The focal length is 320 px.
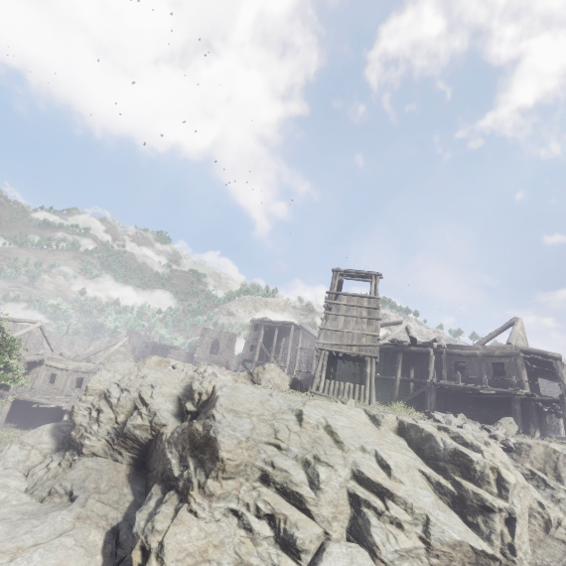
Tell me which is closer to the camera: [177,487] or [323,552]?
[323,552]

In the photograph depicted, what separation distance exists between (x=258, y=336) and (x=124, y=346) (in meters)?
16.4

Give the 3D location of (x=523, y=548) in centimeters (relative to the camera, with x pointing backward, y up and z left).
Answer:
(-980, -843, -759)

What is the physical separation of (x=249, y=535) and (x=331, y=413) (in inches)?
189

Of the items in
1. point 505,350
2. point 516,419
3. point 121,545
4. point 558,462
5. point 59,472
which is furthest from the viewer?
point 505,350

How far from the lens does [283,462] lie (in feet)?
32.6

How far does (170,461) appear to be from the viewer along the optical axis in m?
10.6

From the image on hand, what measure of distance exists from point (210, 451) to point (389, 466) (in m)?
5.74

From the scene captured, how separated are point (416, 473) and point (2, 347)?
22.8 m

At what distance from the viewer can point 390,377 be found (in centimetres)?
2363

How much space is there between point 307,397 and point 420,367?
43.5 ft

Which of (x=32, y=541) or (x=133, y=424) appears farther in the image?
(x=133, y=424)

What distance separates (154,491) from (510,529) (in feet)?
37.3

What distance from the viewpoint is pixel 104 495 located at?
36.7ft

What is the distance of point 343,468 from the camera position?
996 centimetres

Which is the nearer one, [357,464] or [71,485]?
[357,464]

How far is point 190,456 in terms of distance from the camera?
1032 centimetres

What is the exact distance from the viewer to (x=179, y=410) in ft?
43.3

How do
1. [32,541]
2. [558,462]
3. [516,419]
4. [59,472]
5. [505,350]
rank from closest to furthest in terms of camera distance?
[32,541] < [558,462] < [59,472] < [516,419] < [505,350]

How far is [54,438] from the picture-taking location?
1485 cm

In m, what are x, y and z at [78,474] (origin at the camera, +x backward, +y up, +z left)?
(-12.03, -7.34, 7.74)

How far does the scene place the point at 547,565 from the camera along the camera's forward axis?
386 inches

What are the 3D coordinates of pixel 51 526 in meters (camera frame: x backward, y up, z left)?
(-9.48, -7.38, 6.95)
